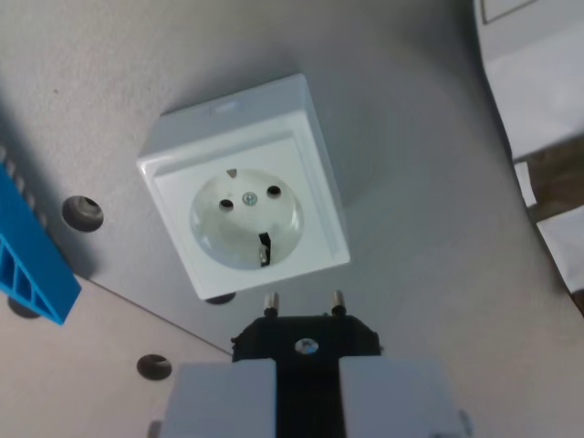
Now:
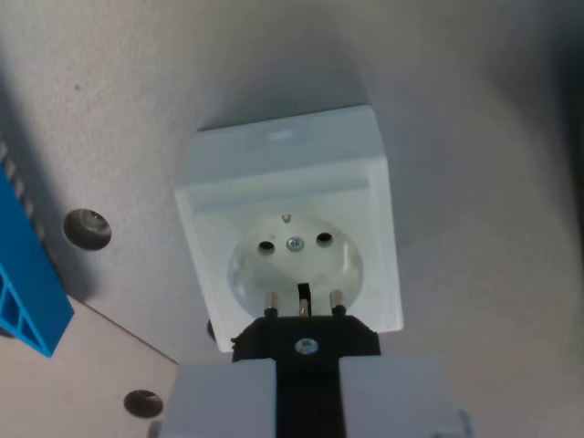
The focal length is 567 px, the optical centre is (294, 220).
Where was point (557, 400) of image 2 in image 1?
[524, 323]
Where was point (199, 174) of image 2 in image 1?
[156, 146]
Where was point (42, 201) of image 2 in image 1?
[41, 193]
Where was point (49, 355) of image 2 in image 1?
[61, 323]
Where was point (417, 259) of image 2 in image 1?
[370, 206]
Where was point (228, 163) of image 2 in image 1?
[180, 135]
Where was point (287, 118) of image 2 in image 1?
[235, 94]
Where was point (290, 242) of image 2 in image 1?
[245, 197]
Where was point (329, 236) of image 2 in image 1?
[278, 189]
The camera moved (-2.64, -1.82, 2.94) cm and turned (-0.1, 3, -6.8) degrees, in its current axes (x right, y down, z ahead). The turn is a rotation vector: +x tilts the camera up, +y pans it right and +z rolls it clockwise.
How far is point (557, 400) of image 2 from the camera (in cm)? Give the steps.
Same point in image 1: (524, 323)
Lens distortion: small
Without the rotation = (524, 323) rotated by (0.1, -3, 6.8) degrees = (477, 344)
Parallax in x = 477 - 557 = -80 px
Pixels from centre = 477 - 294 = 183 px
Depth = (focal length * move right - pixels from centre * move ahead) / parallax = (567 * (-2.64) - 183 * 2.94) / (-80) = (-1496.88 - 538.02) / (-80) = -2034.9 / (-80) = 25.4 cm
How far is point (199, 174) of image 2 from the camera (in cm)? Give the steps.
Same point in image 1: (156, 146)
Lens distortion: small
Without the rotation = (156, 146) rotated by (0.1, -3, 6.8) degrees = (134, 126)
Parallax in x = 134 - 199 = -65 px
Pixels from centre = 134 - 294 = -160 px
Depth = (focal length * move right - pixels from centre * move ahead) / parallax = (567 * (-2.64) - (-160) * 2.94) / (-65) = (-1496.88 - (-470.4)) / (-65) = -1026.48 / (-65) = 15.8 cm
